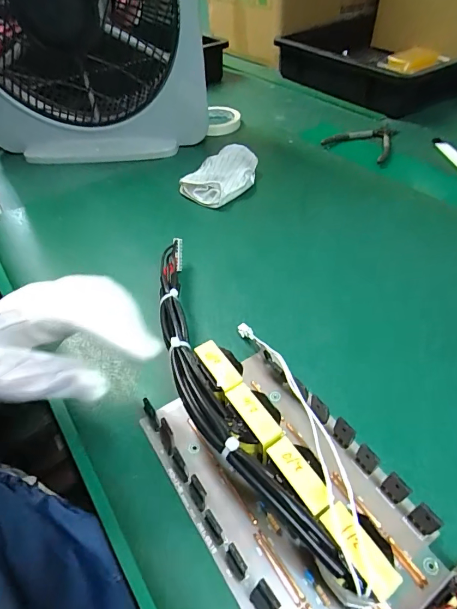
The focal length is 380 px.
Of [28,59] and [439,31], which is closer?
[28,59]

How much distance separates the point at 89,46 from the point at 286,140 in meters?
0.328

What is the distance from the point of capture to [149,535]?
254 mm

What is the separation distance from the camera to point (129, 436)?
302 millimetres

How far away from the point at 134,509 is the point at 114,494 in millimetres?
20

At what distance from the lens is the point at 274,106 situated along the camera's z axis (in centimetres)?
76.3

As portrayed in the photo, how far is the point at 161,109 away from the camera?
618 mm

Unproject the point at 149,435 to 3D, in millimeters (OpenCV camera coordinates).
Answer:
(-62, 102, 300)

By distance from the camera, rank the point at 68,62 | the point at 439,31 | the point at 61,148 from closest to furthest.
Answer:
the point at 68,62 → the point at 61,148 → the point at 439,31

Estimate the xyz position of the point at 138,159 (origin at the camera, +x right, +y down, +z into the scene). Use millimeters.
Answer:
(-147, -237, 624)

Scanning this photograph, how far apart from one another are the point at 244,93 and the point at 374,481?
0.793 m

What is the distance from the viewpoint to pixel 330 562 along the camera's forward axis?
0.196 m

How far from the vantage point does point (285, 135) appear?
674 mm

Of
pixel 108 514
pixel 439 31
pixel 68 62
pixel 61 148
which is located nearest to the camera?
pixel 108 514

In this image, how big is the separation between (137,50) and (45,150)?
21.8 centimetres

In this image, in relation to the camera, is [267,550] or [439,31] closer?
[267,550]

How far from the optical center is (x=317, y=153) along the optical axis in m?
0.615

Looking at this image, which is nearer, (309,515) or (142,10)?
(309,515)

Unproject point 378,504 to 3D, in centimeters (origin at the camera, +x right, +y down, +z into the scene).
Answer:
(10.3, 13.7, 26.4)

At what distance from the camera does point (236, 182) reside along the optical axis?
527 millimetres

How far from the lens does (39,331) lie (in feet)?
0.749

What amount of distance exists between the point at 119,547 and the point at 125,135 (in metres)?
0.580

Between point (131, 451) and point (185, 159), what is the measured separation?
1.588 ft
